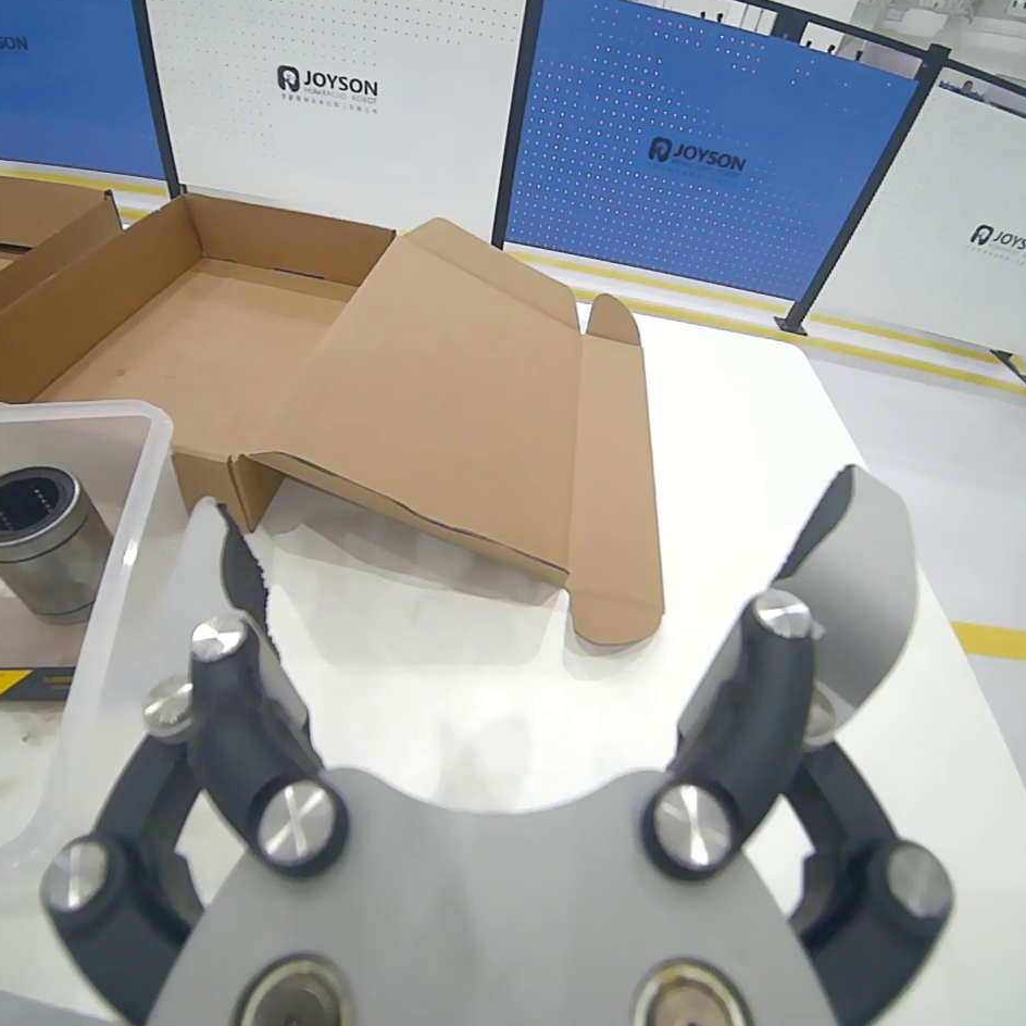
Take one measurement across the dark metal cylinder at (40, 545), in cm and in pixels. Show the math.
True size ≈ 5.3 cm
Endpoints: (3, 580), (91, 500)
Size in the image = √((91 − 3)² + (580 − 500)²) = 119 px
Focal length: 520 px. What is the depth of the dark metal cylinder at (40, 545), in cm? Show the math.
Distance from the camera = focal length × true size / size in the image = 520 × 5.3 / 119 = 23.2 cm
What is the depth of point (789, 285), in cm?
230.3
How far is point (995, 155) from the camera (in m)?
1.800
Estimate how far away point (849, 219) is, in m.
2.067
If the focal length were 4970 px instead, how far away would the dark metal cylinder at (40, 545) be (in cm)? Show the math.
Distance from the camera = focal length × true size / size in the image = 4970 × 5.3 / 119 = 221.4 cm
